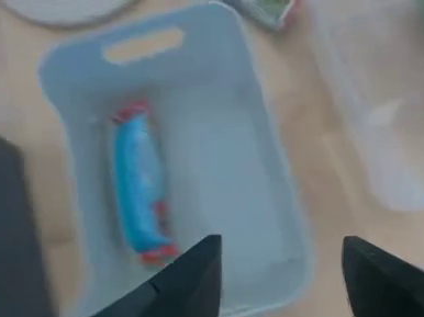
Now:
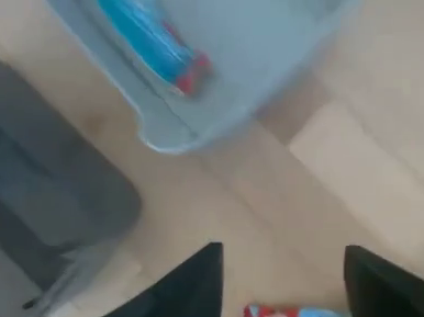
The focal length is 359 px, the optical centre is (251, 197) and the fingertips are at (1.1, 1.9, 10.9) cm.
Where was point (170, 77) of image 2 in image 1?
[139, 248]
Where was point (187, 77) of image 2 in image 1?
[154, 255]
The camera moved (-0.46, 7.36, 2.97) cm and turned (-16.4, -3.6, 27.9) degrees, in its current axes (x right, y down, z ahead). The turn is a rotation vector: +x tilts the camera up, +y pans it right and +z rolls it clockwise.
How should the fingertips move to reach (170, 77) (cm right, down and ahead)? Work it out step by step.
Match in image 1: (139, 248)
Lens distortion: small
With the camera's turn undone = (139, 248) rotated by (16.4, 3.6, -27.9) degrees = (176, 188)
Shift in y = 188 − 77 = 111 px
Pixels from centre = 188 − 197 = -9 px
Depth = (focal length × move down − pixels from centre × move ahead) ÷ shift = (359 × 7.36 − (-9) × 2.97) ÷ 111 = (2642.24 − (-26.73)) ÷ 111 = 2668.97 ÷ 111 = 24.0 cm
Right of the camera = (x − centre x) × depth ÷ focal length = (170 − 251) × 24.0 ÷ 359 = -5.4 cm
Down from the camera = (y − centre y) × depth ÷ focal length = (77 − 197) × 24.0 ÷ 359 = -8.0 cm
From the fingertips = (right, down, depth) − fingertips = (-5.4, -8.0, 24.0) − (1.1, 1.9, 10.9) = (-6.5, -9.9, 13.1) cm
Would the fingertips close on that exact spot? no
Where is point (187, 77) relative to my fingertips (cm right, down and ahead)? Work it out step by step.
Match in image 1: (154, 255)
Lens distortion: small
With the camera's turn undone = (154, 255) rotated by (16.4, 3.6, -27.9) degrees = (192, 188)
Shift in y = 188 − 77 = 111 px
Pixels from centre = 188 − 197 = -9 px
Depth = (focal length × move down − pixels from centre × move ahead) ÷ shift = (359 × 7.36 − (-9) × 2.97) ÷ 111 = (2642.24 − (-26.73)) ÷ 111 = 2668.97 ÷ 111 = 24.0 cm
Right of the camera = (x − centre x) × depth ÷ focal length = (187 − 251) × 24.0 ÷ 359 = -4.3 cm
Down from the camera = (y − centre y) × depth ÷ focal length = (77 − 197) × 24.0 ÷ 359 = -8.0 cm
From the fingertips = (right, down, depth) − fingertips = (-4.3, -8.0, 24.0) − (1.1, 1.9, 10.9) = (-5.4, -9.9, 13.1) cm
Would the fingertips close on that exact spot? no
